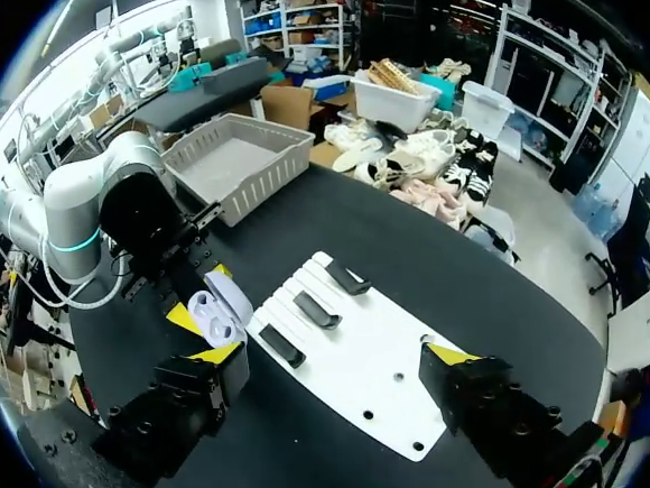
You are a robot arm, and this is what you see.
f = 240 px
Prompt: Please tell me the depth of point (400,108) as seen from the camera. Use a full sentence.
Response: Seen from the camera, point (400,108) lies at a depth of 95.8 cm.

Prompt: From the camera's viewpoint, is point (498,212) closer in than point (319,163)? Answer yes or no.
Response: No

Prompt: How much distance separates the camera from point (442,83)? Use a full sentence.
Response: Along the camera's viewing axis, point (442,83) is 99.2 cm out.

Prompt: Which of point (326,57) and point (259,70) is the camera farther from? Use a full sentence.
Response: Between point (326,57) and point (259,70), the more distant from the lens is point (326,57).

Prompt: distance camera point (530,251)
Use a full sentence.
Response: The z-distance from the camera to point (530,251) is 121.3 cm.

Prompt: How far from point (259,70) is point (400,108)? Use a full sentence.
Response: The actual distance between point (400,108) and point (259,70) is close to 82.8 cm.

